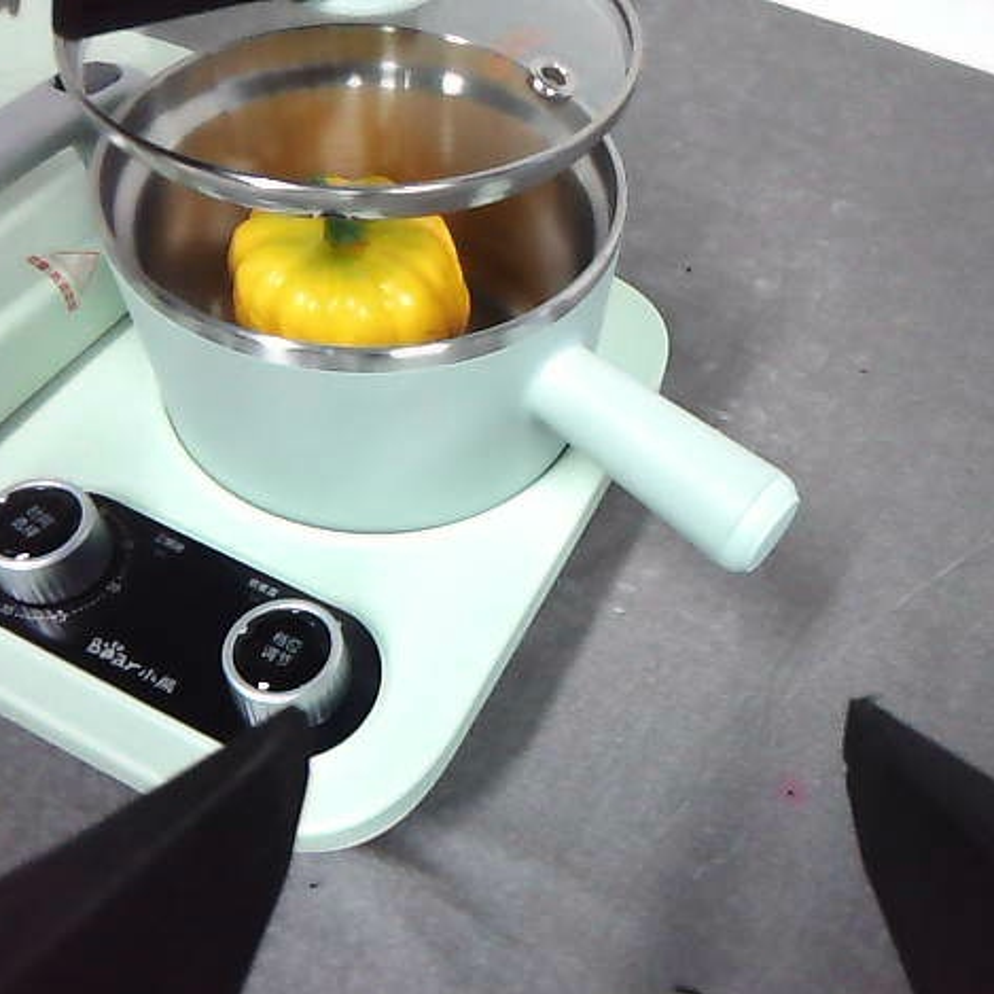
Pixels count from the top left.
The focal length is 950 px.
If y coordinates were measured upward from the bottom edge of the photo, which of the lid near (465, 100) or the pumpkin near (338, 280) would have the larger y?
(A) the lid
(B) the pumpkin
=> A
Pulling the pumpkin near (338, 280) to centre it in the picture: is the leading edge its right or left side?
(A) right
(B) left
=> A
